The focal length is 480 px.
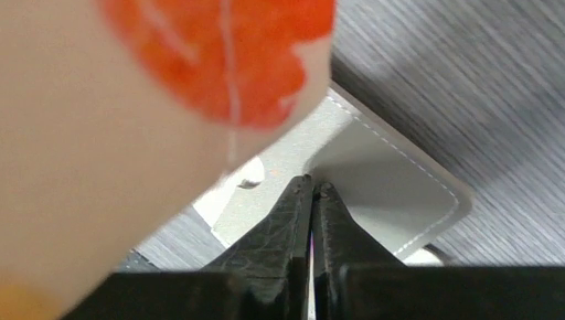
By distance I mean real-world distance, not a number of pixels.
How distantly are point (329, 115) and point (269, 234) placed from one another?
0.050 m

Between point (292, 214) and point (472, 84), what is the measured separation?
0.055 m

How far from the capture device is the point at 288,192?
0.431 ft

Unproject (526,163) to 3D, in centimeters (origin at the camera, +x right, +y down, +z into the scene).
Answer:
(6.6, 0.1, 12.3)

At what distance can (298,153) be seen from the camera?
151 mm

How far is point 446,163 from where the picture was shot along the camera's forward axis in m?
0.136

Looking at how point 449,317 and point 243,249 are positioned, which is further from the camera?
point 243,249

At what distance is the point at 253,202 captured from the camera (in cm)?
17.8

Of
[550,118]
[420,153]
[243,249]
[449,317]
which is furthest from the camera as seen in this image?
[420,153]

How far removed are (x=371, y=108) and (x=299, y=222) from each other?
0.044 metres

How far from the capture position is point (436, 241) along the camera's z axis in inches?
6.29

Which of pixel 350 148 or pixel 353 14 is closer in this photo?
pixel 353 14

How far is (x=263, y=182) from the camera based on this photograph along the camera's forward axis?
0.167 m

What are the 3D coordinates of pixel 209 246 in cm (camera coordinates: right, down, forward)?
(-3.5, 4.1, 23.6)

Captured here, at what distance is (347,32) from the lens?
122 mm

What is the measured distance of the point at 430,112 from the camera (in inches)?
5.00

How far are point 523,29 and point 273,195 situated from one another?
99 millimetres

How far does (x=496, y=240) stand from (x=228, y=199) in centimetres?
9.6

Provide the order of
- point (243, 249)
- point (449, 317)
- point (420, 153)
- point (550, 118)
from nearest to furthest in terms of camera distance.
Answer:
point (449, 317) → point (243, 249) → point (550, 118) → point (420, 153)

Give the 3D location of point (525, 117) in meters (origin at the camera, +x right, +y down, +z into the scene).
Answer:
(0.061, -0.011, 0.115)

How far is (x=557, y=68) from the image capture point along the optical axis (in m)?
0.103
